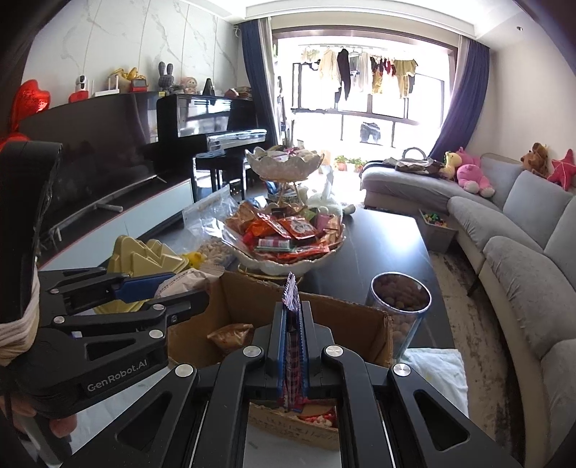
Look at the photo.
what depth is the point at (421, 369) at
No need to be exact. 29 cm
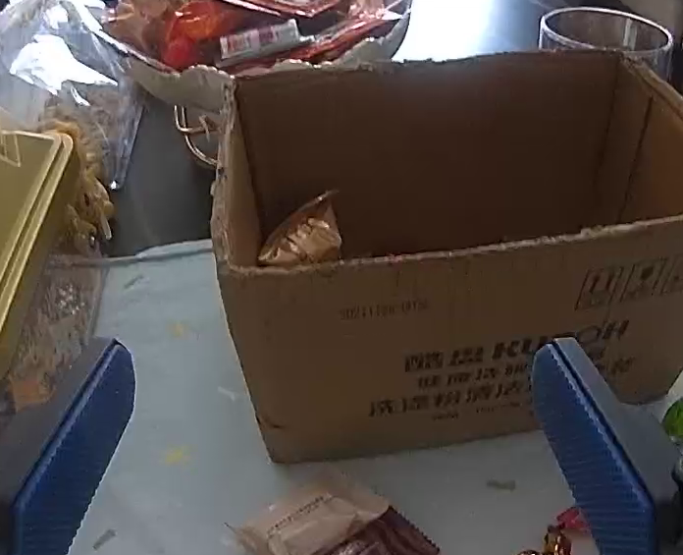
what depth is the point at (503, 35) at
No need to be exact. 67 cm
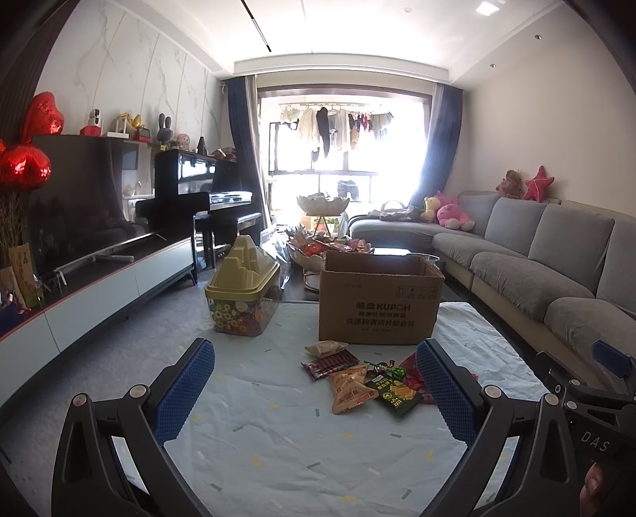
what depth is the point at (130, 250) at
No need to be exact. 127 cm
